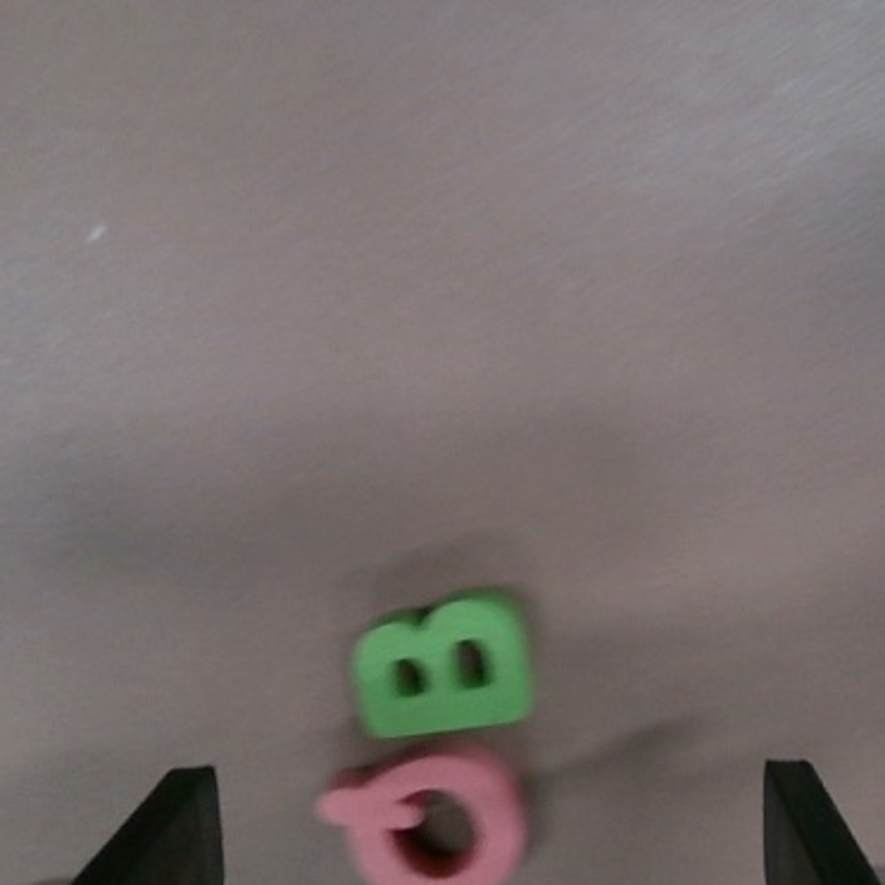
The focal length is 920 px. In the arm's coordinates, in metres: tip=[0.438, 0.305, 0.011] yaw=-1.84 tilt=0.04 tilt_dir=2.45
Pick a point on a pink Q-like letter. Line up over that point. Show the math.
Pink Q-like letter: at (374, 807)
Where the gripper would land: (498, 732)
Offset right in the image ≈ -0.024 m
Offset up in the image ≈ -0.011 m
Image right, in the arm's axes = (cos(yaw), sin(yaw)) = (cos(-1.84), sin(-1.84)) = (-0.266, -0.964)
Image up, in the arm's axes = (-sin(yaw), cos(yaw)) = (0.964, -0.266)
Move = offset right × image right + offset up × image up = -0.024 × (-0.266, -0.964) + (-0.011) × (0.964, -0.266) = (-0.004, 0.026) m
Target = tip + move = (0.438, 0.305) + (-0.004, 0.026) = (0.434, 0.331) m
Distance to move = √((-0.004)² + 0.026²) = 0.026 m
Lined up already (within 0.02 m)? 0.026 ≥ 0.02, so no
